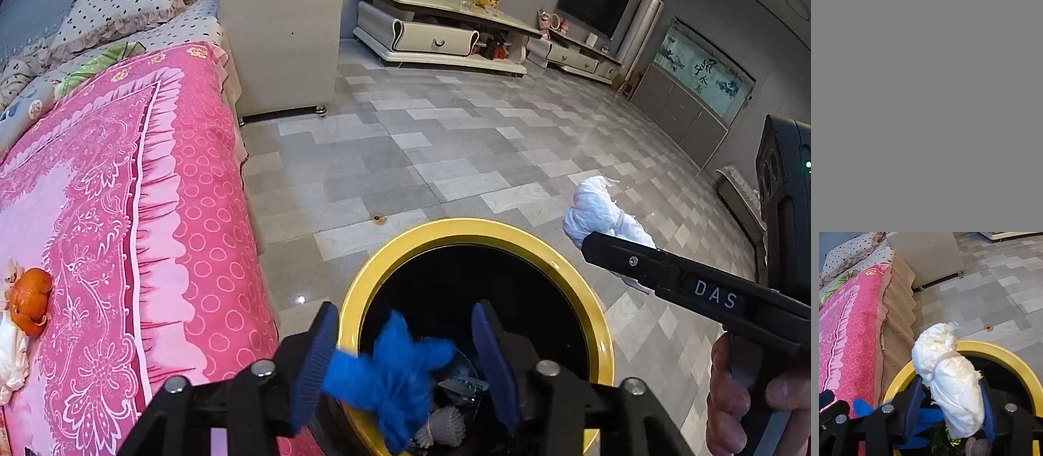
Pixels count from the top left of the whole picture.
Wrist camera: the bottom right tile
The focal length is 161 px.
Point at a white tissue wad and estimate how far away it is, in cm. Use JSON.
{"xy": [951, 377], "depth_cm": 9.7}
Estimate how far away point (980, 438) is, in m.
0.355
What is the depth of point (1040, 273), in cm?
101.5
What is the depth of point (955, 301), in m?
1.086
